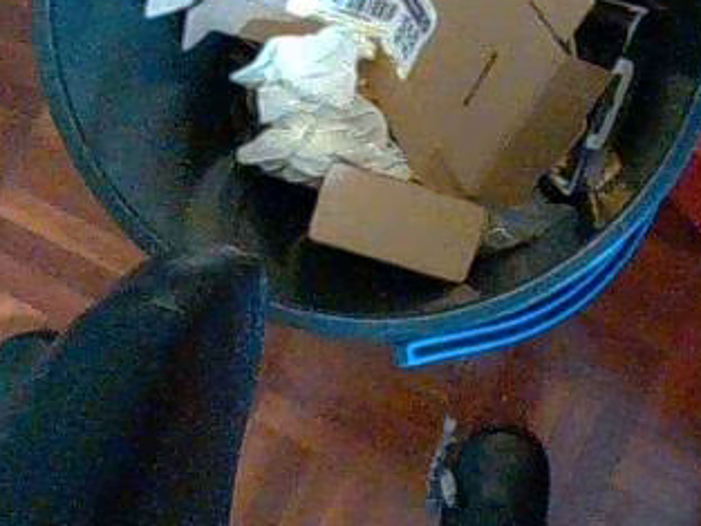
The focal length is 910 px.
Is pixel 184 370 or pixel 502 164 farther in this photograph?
pixel 502 164

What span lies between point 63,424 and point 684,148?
318 mm

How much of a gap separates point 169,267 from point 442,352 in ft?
0.981

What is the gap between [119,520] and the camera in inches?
2.57

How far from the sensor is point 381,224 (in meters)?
0.446

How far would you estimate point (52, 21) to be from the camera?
39.6cm

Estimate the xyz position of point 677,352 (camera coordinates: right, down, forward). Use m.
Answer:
(0.228, 0.063, 0.618)

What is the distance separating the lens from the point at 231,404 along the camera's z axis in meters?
0.094

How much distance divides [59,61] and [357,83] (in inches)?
7.78

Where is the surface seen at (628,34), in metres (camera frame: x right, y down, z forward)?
(0.140, -0.116, 0.442)

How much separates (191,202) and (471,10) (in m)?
0.176

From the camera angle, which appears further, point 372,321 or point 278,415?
point 278,415

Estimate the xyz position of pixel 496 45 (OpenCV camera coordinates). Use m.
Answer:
(0.074, -0.112, 0.457)

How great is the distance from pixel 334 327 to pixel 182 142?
17.1 cm

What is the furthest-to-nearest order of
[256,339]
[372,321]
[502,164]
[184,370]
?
[502,164], [372,321], [256,339], [184,370]

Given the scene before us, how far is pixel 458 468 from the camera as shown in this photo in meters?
0.627

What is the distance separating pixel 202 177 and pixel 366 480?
27.5 centimetres

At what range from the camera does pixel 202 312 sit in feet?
0.268

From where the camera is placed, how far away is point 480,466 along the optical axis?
610mm

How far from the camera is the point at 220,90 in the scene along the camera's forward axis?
1.793 ft

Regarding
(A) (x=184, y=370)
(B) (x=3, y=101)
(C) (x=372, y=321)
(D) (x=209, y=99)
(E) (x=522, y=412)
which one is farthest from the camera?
(B) (x=3, y=101)

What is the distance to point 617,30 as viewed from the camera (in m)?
0.446

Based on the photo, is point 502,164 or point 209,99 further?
point 209,99
